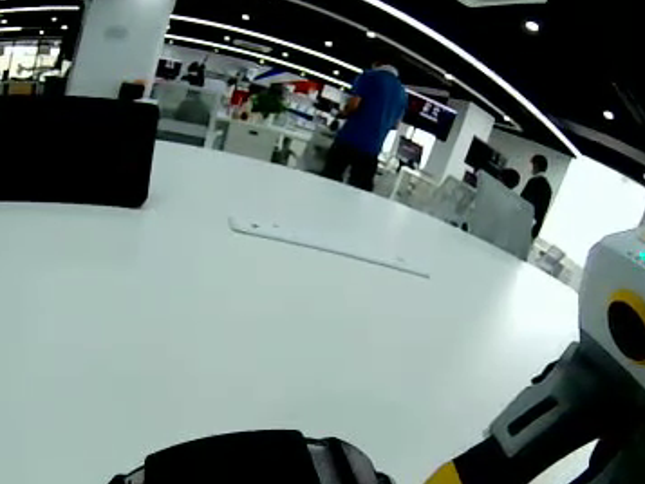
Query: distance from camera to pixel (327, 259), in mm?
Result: 465 millimeters
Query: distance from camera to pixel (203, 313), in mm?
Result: 261 millimeters
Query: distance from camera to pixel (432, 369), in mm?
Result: 308 millimeters
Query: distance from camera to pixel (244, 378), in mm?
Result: 213 millimeters
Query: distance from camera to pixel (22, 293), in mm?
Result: 202 millimeters
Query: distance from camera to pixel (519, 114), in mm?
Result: 5973 millimeters
